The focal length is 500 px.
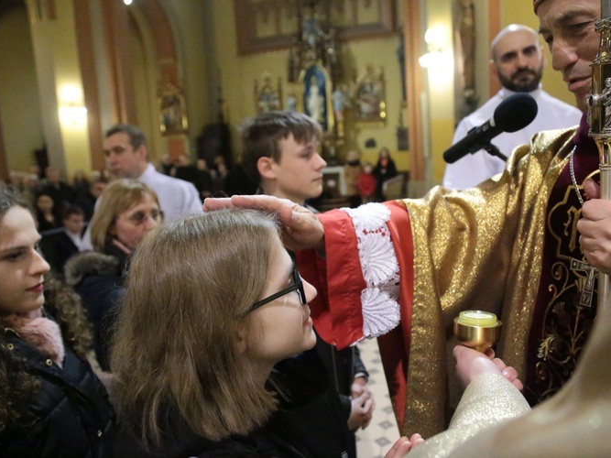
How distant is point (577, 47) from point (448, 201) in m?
0.51

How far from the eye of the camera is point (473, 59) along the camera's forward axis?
6835 mm

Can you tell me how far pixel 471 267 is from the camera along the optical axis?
1.40 metres

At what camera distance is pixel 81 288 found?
2159mm

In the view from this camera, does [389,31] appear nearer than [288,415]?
No

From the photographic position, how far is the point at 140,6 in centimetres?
1271

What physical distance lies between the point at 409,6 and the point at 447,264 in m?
9.27

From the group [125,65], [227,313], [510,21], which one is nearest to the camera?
[227,313]

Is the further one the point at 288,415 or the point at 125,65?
the point at 125,65

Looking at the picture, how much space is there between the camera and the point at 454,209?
58.1 inches

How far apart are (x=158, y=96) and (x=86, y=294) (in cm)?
1271

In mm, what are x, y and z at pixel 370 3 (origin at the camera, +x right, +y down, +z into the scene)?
(1765, -6142, 13642)

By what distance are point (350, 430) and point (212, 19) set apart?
48.7ft

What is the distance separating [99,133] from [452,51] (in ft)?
20.3

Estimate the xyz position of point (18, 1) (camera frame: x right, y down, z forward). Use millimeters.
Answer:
(-6829, -5420, 11764)

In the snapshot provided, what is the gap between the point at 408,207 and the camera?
148cm

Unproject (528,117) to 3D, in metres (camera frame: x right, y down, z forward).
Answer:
(0.66, -0.33, 1.51)

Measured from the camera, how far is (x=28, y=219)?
1.53m

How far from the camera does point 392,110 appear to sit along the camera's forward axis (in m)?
13.8

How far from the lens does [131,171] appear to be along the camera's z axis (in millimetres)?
3909

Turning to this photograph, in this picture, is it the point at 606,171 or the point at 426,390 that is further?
the point at 426,390

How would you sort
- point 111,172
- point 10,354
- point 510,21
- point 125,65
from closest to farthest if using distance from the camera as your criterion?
point 10,354 < point 111,172 < point 510,21 < point 125,65

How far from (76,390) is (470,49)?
6.69 metres
